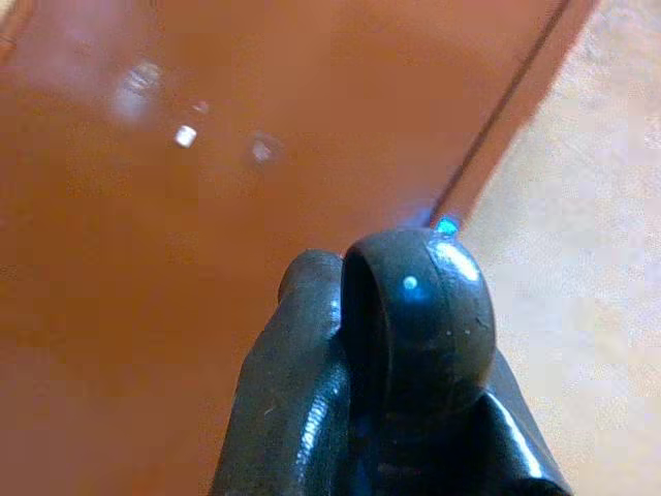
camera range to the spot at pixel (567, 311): 56cm.
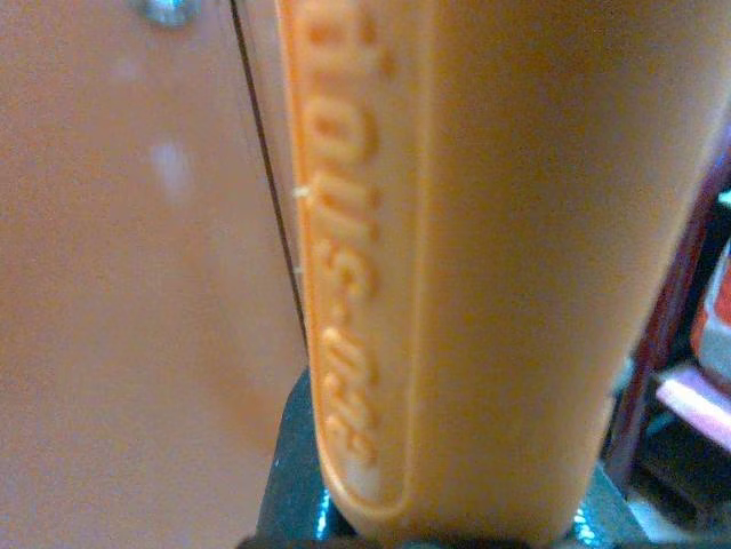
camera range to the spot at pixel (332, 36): 4cm.
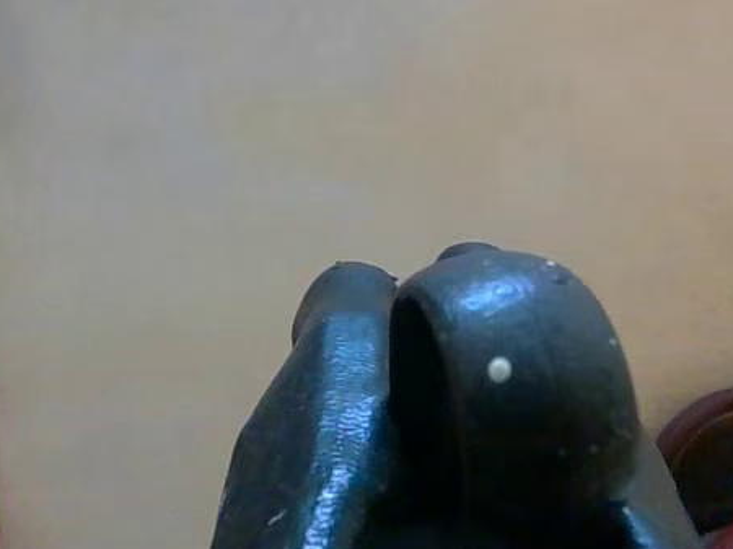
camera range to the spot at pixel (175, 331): 49cm.
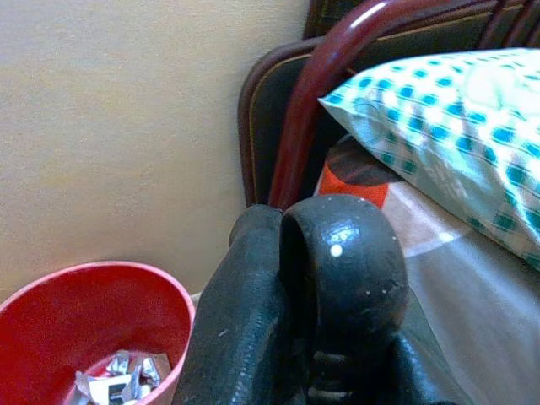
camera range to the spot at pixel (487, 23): 52cm.
